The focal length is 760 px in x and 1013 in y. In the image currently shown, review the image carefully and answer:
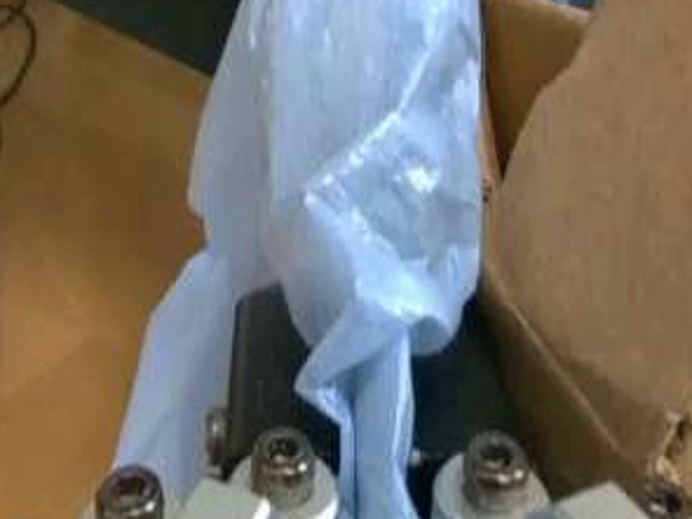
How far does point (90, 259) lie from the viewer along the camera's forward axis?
110.8cm

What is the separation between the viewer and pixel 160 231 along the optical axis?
120.6cm

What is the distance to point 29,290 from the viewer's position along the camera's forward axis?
3.375 feet

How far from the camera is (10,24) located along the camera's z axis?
122.4 centimetres

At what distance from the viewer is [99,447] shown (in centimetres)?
98.5

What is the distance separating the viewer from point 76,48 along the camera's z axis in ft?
4.197

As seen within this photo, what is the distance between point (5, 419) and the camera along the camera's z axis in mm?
931

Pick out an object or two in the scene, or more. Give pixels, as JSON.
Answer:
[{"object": "puffy light-blue bag", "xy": [350, 127]}]
